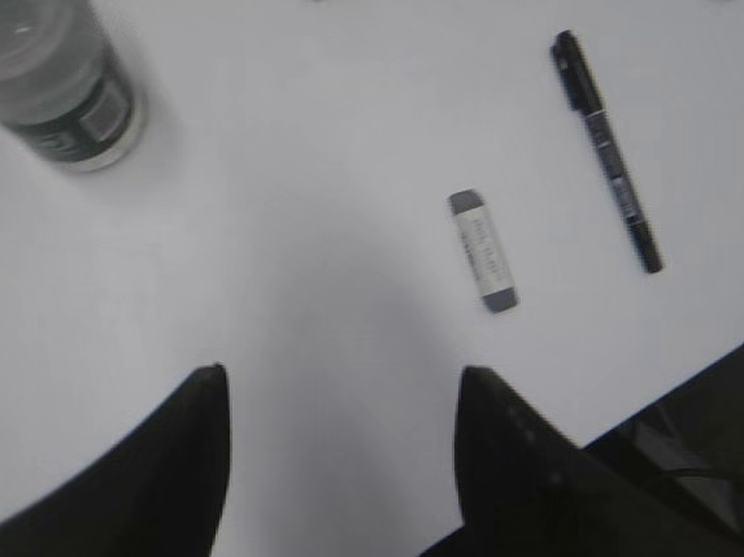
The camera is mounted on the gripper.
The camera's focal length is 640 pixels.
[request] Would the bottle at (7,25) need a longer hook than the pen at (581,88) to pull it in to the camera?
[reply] no
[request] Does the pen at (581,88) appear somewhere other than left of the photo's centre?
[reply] yes
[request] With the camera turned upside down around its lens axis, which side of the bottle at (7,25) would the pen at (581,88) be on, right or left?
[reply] left
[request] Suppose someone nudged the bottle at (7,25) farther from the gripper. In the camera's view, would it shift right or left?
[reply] left
